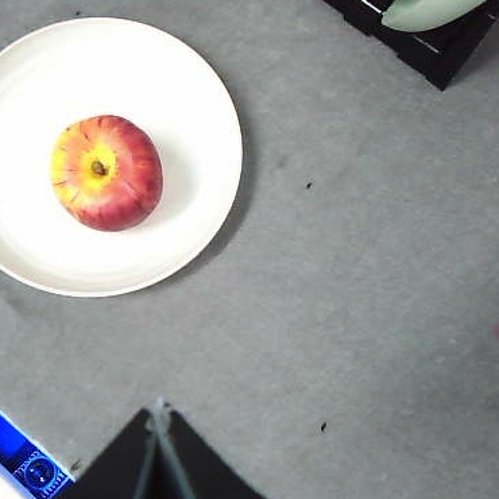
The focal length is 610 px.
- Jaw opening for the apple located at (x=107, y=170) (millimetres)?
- About 68 millimetres, judging by the image.
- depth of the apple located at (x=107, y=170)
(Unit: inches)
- 14.6 inches.
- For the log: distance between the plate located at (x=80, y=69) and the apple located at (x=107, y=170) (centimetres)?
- Best guess: 11.5 centimetres.
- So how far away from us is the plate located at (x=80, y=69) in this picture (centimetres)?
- 43.9 centimetres or so.
